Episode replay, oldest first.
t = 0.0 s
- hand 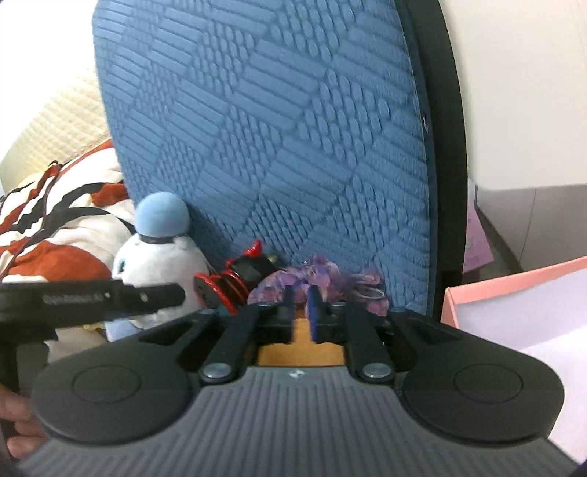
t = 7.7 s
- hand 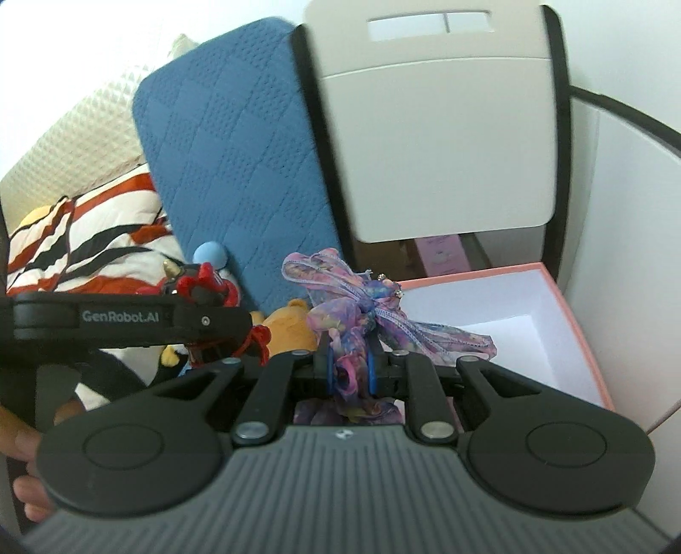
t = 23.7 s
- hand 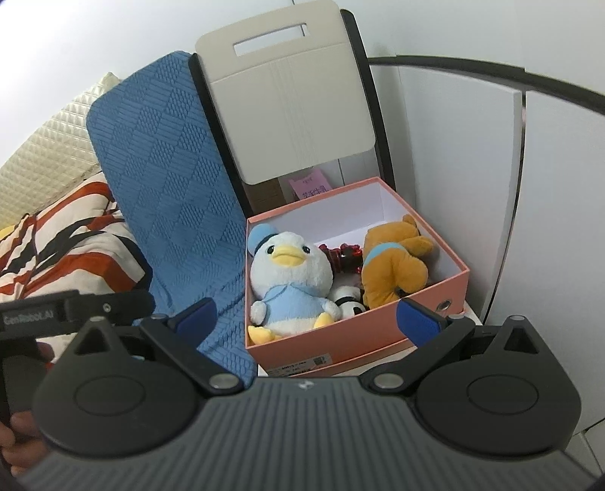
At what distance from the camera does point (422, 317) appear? approximately 102 millimeters
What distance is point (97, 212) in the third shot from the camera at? approximately 760 millimeters
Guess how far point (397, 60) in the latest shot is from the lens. approximately 511 millimeters
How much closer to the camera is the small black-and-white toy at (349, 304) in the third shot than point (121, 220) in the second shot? 336 millimeters
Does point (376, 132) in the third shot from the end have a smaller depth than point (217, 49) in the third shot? yes
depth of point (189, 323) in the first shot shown approximately 81 millimeters
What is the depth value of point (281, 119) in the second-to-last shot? approximately 429 millimeters
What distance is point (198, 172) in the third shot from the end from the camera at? approximately 296 millimeters
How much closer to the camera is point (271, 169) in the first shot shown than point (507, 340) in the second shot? 223 millimeters
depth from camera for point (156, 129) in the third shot approximately 574 millimeters
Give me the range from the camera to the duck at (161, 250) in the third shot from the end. approximately 267 millimeters
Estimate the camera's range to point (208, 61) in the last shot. approximately 465 millimeters
